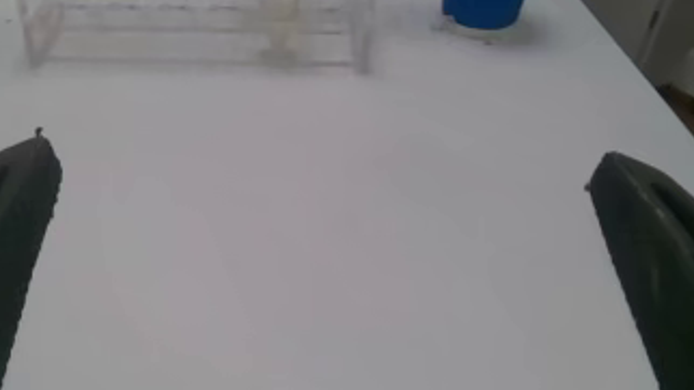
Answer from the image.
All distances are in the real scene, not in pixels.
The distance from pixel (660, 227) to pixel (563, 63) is four hundred forty-nine millimetres.
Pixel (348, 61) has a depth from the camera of five hundred four millimetres.
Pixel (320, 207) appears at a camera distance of three hundred seventy-eight millimetres.
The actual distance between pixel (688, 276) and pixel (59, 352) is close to two hundred sixty-one millimetres.
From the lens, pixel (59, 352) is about two hundred eighty-nine millimetres away.
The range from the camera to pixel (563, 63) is five hundred twenty-nine millimetres.
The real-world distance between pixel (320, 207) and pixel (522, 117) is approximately one hundred sixty-four millimetres.
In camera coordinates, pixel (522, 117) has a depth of four hundred sixty-six millimetres.
